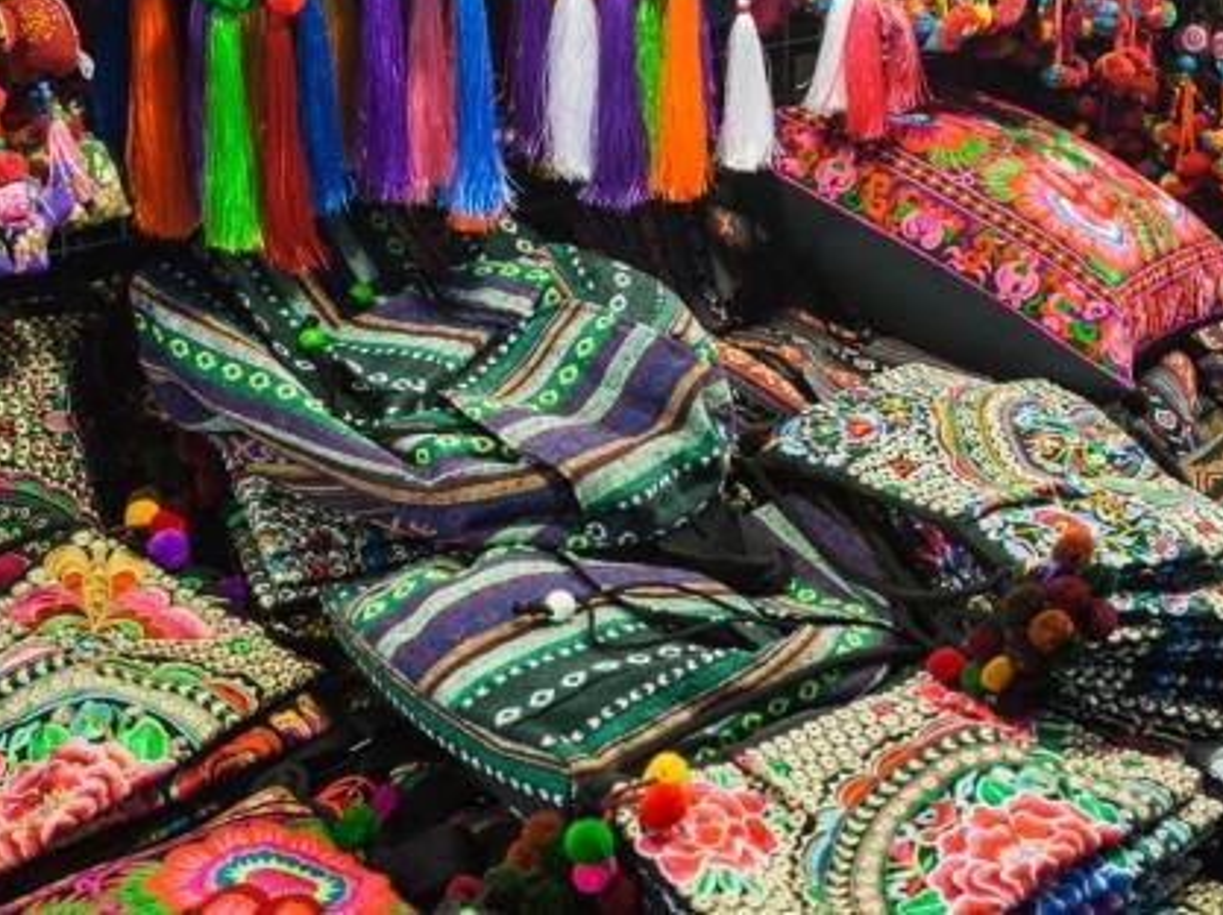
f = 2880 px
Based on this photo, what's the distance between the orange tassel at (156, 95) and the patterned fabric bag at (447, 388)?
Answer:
Approx. 0.23 m.
